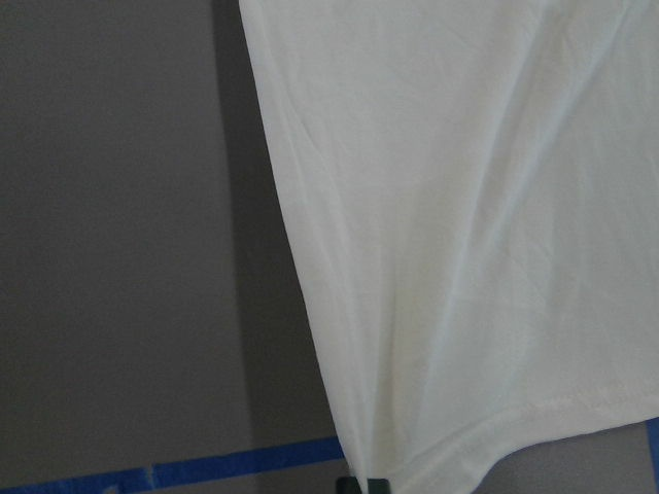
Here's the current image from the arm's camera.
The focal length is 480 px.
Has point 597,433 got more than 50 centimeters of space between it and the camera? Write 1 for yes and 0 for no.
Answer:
0
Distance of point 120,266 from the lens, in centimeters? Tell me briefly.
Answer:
Along the camera's viewing axis, point 120,266 is 21.9 centimeters out.
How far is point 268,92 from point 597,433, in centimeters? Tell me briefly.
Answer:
The actual distance between point 268,92 and point 597,433 is close to 24.7 centimeters.
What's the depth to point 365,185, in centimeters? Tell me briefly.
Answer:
Measured from the camera, point 365,185 is 23.9 centimeters away.
